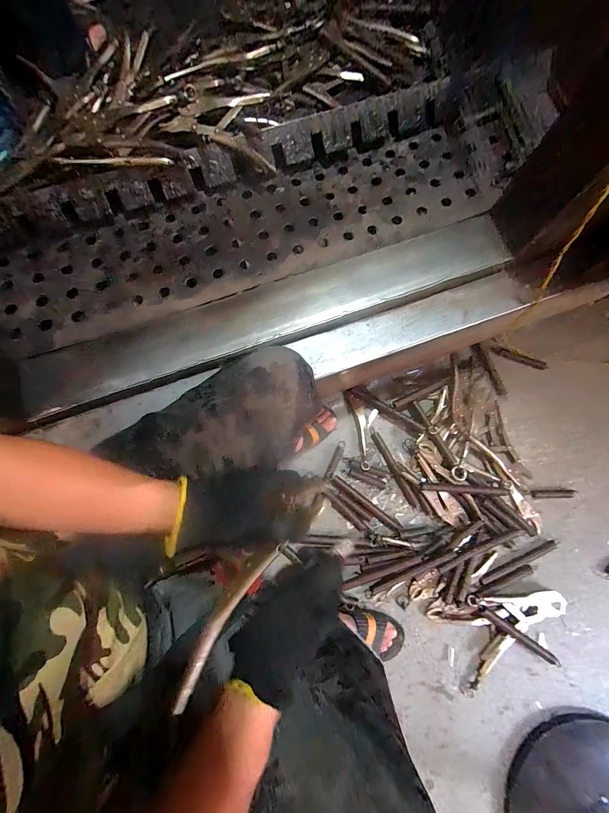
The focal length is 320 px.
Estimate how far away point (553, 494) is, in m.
0.783
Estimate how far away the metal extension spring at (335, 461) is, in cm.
80.3
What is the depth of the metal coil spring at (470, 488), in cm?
76.4
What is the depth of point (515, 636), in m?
0.694
